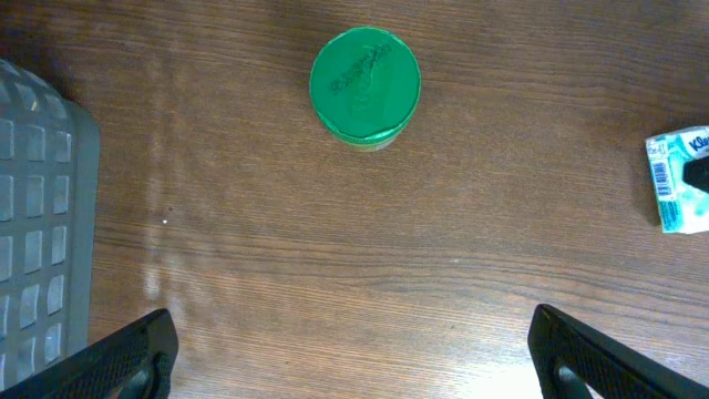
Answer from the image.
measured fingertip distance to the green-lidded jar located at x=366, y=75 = 15.7 cm
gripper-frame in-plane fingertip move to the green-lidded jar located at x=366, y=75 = right: 0.7 cm, then up: 4.5 cm
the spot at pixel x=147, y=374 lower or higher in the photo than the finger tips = lower
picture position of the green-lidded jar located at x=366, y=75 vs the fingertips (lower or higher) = higher
